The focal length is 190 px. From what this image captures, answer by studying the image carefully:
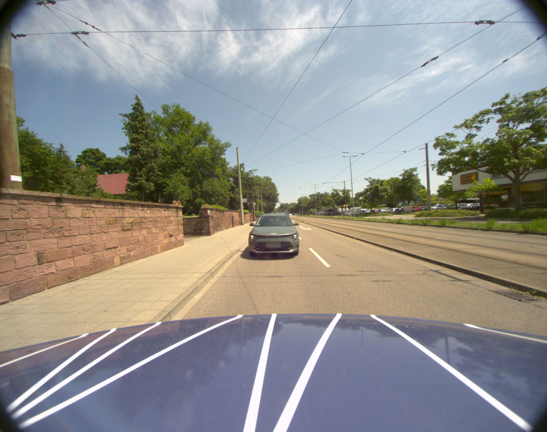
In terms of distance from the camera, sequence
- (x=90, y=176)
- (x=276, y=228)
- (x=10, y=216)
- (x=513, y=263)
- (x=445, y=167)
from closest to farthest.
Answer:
(x=10, y=216), (x=513, y=263), (x=276, y=228), (x=445, y=167), (x=90, y=176)

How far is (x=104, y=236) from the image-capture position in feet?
17.0

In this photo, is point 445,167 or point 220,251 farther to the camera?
point 445,167

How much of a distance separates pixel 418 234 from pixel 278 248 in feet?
33.2

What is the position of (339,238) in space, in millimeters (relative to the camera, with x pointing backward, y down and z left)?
(-12259, 1287, -4126)

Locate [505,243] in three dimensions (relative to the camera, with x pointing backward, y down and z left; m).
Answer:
(-7.77, 1.02, -9.36)

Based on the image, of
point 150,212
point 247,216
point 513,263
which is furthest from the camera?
point 247,216

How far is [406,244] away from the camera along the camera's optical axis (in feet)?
28.8

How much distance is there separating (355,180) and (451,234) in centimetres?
1731

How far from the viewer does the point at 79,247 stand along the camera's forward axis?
4.52 m

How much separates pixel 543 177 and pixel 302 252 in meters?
30.6

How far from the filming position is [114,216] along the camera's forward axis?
554 cm

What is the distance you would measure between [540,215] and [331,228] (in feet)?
53.4

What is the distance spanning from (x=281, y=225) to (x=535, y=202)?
34024 millimetres

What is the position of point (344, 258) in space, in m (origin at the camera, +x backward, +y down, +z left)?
(-6.94, 1.45, -2.52)

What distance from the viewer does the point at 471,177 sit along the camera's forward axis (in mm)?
27764

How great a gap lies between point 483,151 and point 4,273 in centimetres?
2795

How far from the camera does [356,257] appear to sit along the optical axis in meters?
7.18

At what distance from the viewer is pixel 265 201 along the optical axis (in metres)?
76.3

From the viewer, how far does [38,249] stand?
12.3 ft

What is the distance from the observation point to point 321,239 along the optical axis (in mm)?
11957

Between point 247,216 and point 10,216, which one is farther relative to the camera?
point 247,216

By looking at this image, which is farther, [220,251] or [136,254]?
[220,251]
